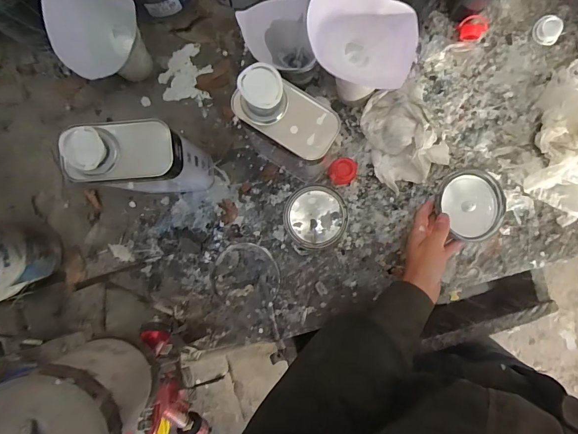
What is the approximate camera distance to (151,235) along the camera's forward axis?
579mm

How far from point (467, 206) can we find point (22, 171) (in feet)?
2.138

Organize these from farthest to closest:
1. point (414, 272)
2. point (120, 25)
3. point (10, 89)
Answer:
point (10, 89), point (120, 25), point (414, 272)

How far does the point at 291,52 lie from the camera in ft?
1.694

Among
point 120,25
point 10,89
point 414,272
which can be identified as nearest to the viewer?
point 414,272

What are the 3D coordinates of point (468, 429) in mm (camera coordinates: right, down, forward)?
(148, 175, 288)

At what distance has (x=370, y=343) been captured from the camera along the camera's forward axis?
16.85 inches

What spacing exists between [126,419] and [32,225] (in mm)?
350

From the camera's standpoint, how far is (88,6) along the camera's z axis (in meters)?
0.484

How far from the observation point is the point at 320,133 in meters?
0.389

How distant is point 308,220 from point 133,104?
12.72 inches

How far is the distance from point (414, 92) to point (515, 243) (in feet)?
0.949

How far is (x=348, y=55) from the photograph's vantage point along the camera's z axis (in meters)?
0.465

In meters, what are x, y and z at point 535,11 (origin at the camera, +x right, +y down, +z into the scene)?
(0.401, -0.334, 0.558)

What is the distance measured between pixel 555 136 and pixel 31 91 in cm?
79.3

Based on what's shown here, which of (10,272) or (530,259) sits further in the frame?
(530,259)

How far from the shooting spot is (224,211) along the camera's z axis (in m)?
0.570

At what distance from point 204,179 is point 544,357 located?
5.022 ft

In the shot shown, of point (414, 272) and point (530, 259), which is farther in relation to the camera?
point (530, 259)

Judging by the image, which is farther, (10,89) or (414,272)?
(10,89)

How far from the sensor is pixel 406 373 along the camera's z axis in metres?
0.418

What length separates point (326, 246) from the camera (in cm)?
55.7

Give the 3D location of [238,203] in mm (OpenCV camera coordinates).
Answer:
(-77, -20, 571)
